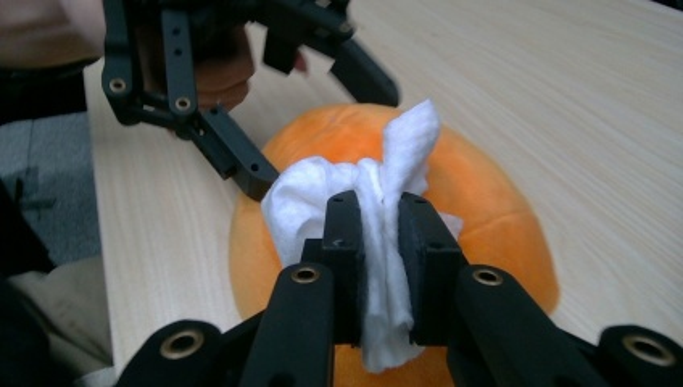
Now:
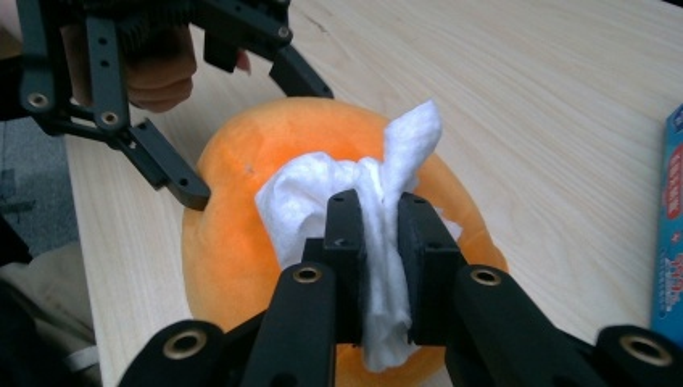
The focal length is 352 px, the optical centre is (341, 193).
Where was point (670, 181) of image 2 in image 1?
out of view
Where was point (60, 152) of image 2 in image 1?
[82, 151]
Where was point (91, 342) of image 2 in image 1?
[107, 363]
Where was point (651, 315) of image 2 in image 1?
out of view
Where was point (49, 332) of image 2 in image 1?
[62, 352]
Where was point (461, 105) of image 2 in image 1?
[503, 129]
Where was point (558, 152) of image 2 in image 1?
[613, 186]
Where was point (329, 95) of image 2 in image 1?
moved
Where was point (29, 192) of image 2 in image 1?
[51, 190]
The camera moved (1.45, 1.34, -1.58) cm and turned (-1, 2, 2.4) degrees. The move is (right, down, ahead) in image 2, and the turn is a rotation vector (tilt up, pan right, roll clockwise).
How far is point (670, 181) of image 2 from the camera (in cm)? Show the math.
Same point in image 1: out of view, so can't triangulate
Depth ≈ 20.7 cm
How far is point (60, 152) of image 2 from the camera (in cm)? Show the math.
Same point in image 1: (82, 151)
Lens distortion: small
Without the rotation = (82, 151) rotated by (1, -2, -2.4) degrees = (60, 155)
Shift in y = 155 − 152 = 3 px, too small to triangulate
Depth ≈ 126.0 cm
